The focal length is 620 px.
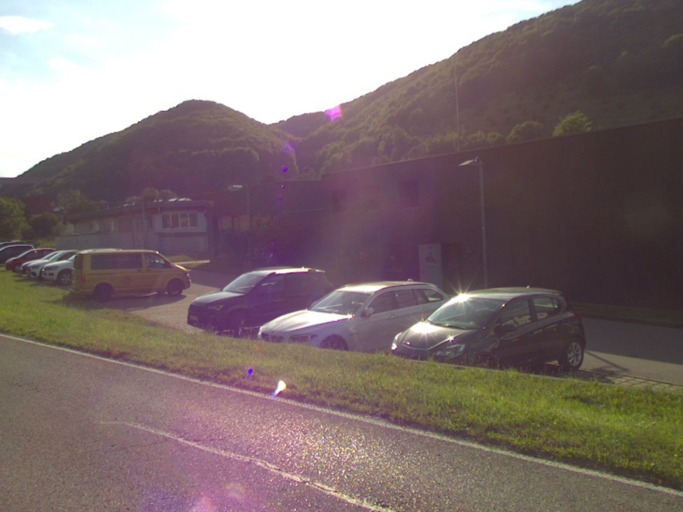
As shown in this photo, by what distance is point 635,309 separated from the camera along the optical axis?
20441mm

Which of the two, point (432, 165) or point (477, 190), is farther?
point (432, 165)

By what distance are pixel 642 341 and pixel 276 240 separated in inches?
814

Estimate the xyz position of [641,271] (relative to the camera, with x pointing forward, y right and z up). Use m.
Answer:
(20.71, 9.26, -0.43)

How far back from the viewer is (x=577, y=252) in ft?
73.2

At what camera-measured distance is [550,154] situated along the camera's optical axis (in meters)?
22.8

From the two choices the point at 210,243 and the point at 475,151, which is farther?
the point at 210,243

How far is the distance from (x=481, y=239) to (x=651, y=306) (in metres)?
6.61

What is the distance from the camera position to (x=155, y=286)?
80.6 ft

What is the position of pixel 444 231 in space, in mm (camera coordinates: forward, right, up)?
(26758, 4253, 1028)

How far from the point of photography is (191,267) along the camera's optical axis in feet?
138

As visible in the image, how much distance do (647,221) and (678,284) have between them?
203 centimetres

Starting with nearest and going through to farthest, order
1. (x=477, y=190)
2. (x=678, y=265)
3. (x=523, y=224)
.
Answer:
(x=678, y=265) < (x=523, y=224) < (x=477, y=190)

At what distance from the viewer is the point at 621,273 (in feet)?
69.8

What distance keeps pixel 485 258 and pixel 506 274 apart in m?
1.09

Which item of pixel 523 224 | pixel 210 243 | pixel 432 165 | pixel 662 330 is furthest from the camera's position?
pixel 210 243

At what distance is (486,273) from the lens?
22.2 metres

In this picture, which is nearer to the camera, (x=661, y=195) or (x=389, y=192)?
(x=661, y=195)

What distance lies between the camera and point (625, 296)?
832 inches

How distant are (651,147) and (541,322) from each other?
11394 millimetres

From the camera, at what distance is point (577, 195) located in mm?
22121

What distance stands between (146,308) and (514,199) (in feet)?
46.7

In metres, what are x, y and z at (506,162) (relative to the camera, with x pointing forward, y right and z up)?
(24.18, 6.13, 3.47)
